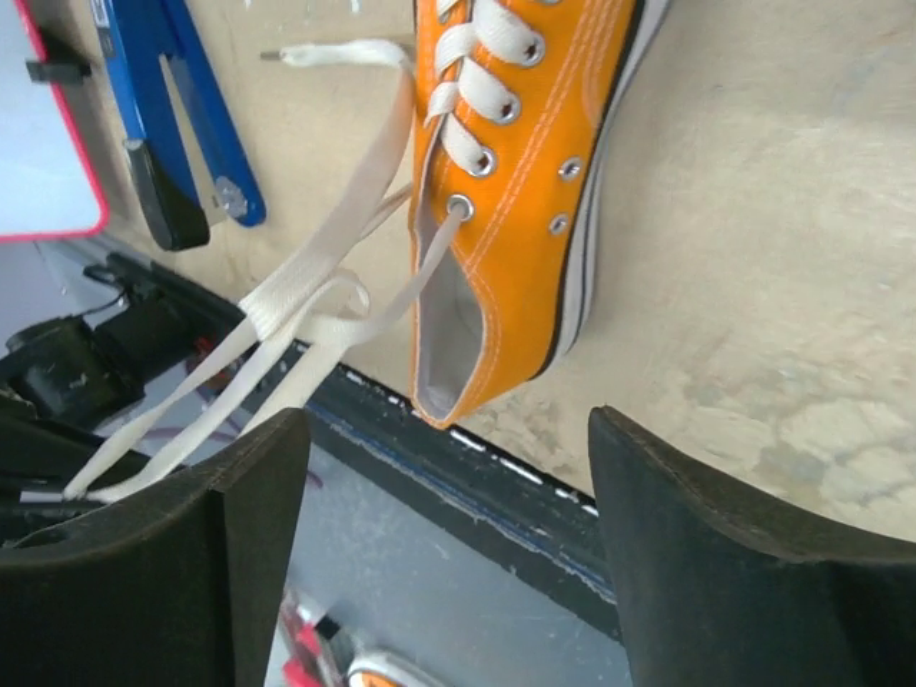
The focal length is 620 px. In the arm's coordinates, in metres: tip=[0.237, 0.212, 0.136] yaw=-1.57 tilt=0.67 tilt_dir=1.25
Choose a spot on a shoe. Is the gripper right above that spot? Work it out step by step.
Shoe: at (524, 215)
Going straight down, the gripper lands at: (655, 218)
Error right in the picture: about -0.023 m
Error up in the picture: about 0.017 m
Picture right, in the arm's axes = (cos(yaw), sin(yaw)) = (cos(-1.57), sin(-1.57)) = (0.001, -1.000)
Picture up, in the arm's axes = (-sin(yaw), cos(yaw)) = (1.000, 0.001)
Move = error right * picture right + error up * picture up = -0.023 * (0.001, -1.000) + 0.017 * (1.000, 0.001) = (0.017, 0.023) m
Goal = tip + move = (0.237, 0.212) + (0.017, 0.023) = (0.254, 0.235) m
Distance to move = sqrt(0.017^2 + 0.023^2) = 0.029 m
Lined up (within 0.02 m)? 0.029 >= 0.02, so no
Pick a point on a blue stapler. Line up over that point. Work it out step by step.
Blue stapler: at (172, 120)
Going straight down, the gripper lands at: (655, 218)
Error right in the picture: about -0.259 m
Error up in the picture: about -0.010 m, ignoring height (the point only appears above the landing spot because of the viewpoint)
Picture right, in the arm's axes = (cos(yaw), sin(yaw)) = (cos(-1.57), sin(-1.57)) = (0.001, -1.000)
Picture up, in the arm's axes = (-sin(yaw), cos(yaw)) = (1.000, 0.001)
Move = error right * picture right + error up * picture up = -0.259 * (0.001, -1.000) + (-0.010) * (1.000, 0.001) = (-0.010, 0.259) m
Goal = tip + move = (0.237, 0.212) + (-0.010, 0.259) = (0.227, 0.471) m
Distance to move = sqrt((-0.010)^2 + 0.259^2) = 0.259 m
Lined up to begin with (within 0.02 m)? 0.259 >= 0.02, so no
